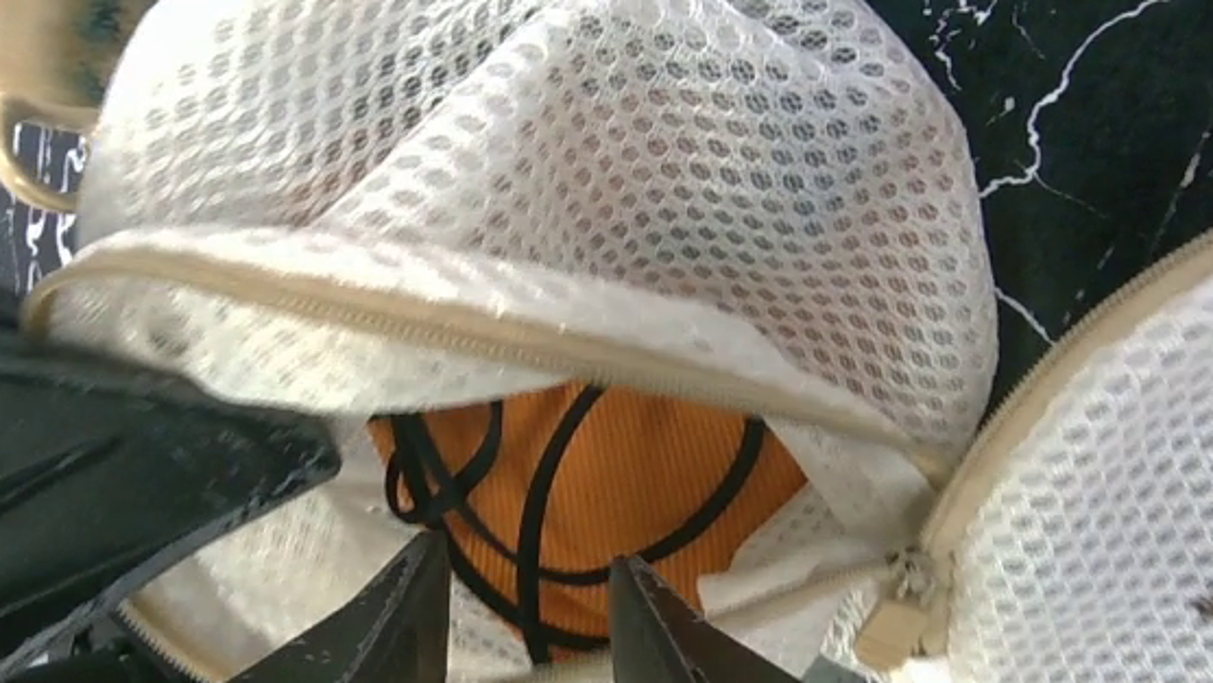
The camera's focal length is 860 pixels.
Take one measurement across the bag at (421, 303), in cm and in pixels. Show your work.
Real span ≈ 17.4 cm
Endpoints: (29, 309), (991, 295)
Apparent span = √((991 - 29)² + (309 - 295)²) = 962 px
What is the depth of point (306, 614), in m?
0.159
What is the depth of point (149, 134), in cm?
12.7
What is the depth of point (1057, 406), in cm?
16.2
